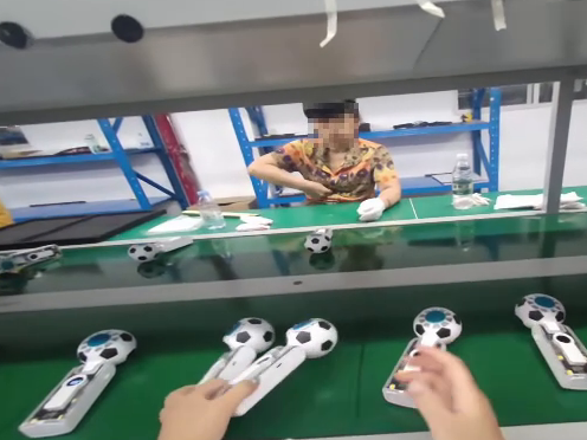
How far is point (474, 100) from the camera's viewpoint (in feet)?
10.248

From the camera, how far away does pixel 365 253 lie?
167.1cm

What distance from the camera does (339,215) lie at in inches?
52.97

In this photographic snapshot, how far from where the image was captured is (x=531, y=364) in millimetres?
392

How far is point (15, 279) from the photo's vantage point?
49.40 inches

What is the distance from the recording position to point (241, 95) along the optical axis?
1.845 m

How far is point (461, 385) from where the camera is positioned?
0.270m

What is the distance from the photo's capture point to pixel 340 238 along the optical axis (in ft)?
5.188

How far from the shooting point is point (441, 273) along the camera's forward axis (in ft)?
2.701
